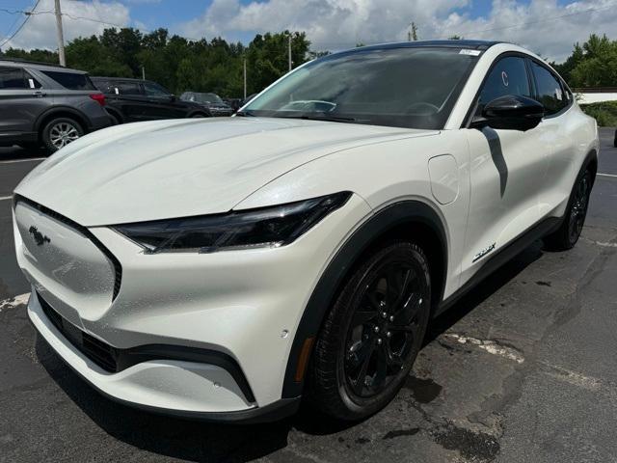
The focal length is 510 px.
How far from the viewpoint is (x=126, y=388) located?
5.58 ft

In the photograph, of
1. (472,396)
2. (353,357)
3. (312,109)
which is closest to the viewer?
(353,357)

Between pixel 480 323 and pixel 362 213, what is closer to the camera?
pixel 362 213

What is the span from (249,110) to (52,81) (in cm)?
774

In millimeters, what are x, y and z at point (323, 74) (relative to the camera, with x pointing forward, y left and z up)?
(3367, -98, 1029)

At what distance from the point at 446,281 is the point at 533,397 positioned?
65 cm

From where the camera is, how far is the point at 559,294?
353cm

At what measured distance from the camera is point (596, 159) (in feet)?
14.8

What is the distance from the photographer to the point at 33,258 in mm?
2092

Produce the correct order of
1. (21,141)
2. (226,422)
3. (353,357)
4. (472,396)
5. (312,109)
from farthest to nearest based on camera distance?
(21,141) > (312,109) > (472,396) > (353,357) > (226,422)

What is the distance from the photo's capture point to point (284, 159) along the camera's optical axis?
1806mm

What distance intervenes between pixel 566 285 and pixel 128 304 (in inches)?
127

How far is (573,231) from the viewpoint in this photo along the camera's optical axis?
4441mm

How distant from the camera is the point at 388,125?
2559 mm

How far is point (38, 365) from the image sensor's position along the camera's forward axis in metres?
2.51

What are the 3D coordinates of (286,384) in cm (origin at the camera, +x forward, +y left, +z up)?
(168, 7, -50)

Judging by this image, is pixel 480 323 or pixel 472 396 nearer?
pixel 472 396

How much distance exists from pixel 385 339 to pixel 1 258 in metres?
3.28

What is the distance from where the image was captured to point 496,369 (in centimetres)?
255

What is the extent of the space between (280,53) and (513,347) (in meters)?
58.4

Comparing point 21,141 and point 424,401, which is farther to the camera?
point 21,141

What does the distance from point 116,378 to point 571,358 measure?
225 cm

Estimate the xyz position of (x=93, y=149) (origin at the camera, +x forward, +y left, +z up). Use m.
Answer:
(2.36, 0.99, 0.37)
